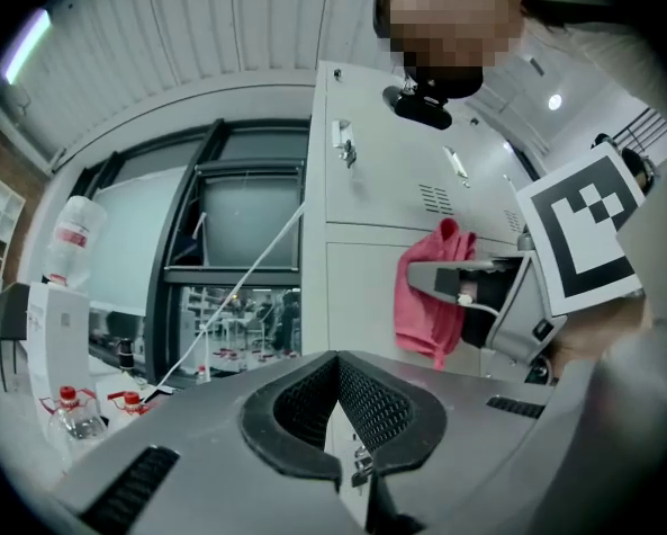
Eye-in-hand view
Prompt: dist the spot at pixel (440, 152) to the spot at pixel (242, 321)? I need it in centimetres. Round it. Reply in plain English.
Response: Straight line: 136 cm.

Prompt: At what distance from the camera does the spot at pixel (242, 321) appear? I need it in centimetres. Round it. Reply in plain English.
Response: Roughly 109 cm from the viewpoint.

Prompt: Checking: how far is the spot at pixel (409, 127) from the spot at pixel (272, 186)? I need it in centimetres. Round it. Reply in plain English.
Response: My estimate is 113 cm.

